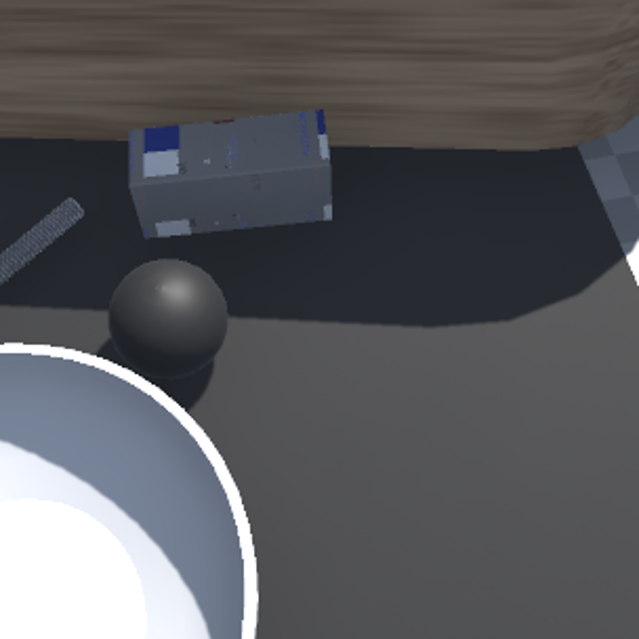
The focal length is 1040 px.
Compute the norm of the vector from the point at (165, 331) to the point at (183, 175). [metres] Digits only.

0.067

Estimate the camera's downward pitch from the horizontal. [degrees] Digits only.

60

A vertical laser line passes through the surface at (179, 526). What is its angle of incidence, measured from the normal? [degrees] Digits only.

33

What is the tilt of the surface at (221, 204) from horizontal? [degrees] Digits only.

90

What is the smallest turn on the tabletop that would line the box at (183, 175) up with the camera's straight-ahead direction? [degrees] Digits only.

87

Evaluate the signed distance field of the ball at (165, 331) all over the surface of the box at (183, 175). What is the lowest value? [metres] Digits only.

0.029

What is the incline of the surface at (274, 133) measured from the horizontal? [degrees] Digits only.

0

